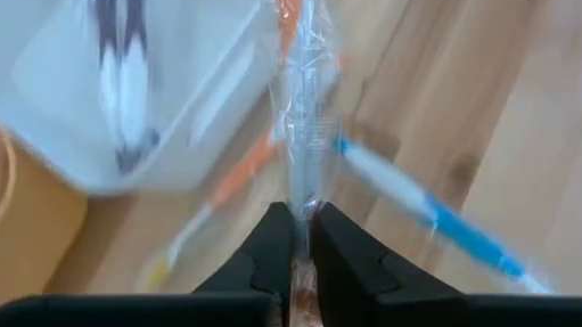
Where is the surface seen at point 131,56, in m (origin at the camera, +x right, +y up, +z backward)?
(-0.087, 0.058, -0.194)

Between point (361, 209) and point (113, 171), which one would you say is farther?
point (361, 209)

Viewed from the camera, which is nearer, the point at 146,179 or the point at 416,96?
the point at 146,179

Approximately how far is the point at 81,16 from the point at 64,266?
15.4 centimetres

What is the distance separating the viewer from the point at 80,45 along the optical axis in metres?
0.218

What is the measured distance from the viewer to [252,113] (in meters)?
0.230

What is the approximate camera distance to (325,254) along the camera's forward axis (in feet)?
0.277

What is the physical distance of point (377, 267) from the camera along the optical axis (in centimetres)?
6.8

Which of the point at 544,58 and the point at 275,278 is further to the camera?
the point at 544,58

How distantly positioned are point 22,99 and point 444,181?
0.255m

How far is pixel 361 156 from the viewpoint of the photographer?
8.63 inches

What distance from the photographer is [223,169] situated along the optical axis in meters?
0.224

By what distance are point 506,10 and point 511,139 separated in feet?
0.275

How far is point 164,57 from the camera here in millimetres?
209

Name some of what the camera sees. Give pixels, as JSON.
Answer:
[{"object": "wrapped toothbrush", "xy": [297, 95]}]

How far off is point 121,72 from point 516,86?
0.742 feet

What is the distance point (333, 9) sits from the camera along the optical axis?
0.245 metres

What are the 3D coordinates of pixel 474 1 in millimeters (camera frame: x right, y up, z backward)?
(116, 103, -236)
